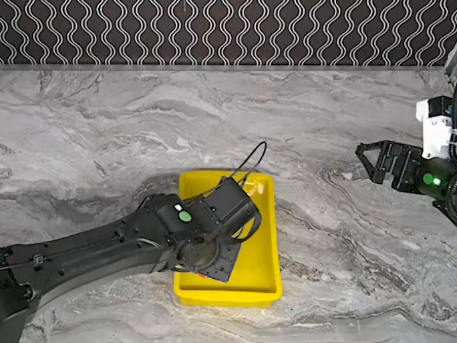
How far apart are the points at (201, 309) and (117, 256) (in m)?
0.408
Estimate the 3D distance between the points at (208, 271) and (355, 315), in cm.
30.7
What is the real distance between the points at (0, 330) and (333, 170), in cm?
77.8
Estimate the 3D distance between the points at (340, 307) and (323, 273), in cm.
6.3
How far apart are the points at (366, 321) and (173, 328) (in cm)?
33.1
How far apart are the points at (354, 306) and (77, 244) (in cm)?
57.9
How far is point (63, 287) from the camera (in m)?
0.474
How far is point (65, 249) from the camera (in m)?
0.498
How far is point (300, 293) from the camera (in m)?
0.887
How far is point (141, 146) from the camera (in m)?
1.085
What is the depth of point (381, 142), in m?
0.727
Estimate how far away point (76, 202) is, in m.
0.997
